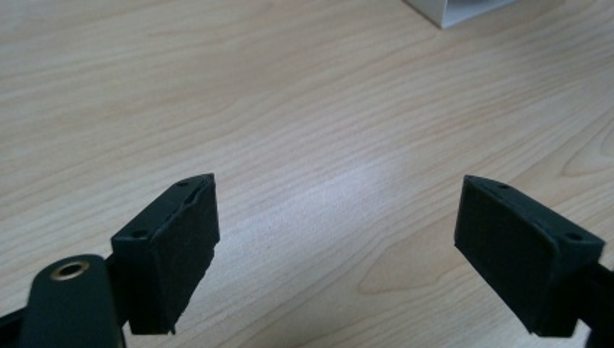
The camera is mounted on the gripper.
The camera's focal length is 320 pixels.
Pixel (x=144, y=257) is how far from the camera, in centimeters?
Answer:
Estimated at 6.3 cm.
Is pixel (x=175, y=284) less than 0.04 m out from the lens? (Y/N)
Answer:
N
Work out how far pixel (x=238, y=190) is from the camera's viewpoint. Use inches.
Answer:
I'd say 6.4 in.
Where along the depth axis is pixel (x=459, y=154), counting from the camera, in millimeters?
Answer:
Maybe 175 mm.
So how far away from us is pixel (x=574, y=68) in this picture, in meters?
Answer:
Roughly 0.213 m.
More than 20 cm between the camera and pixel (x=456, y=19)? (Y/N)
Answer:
Y
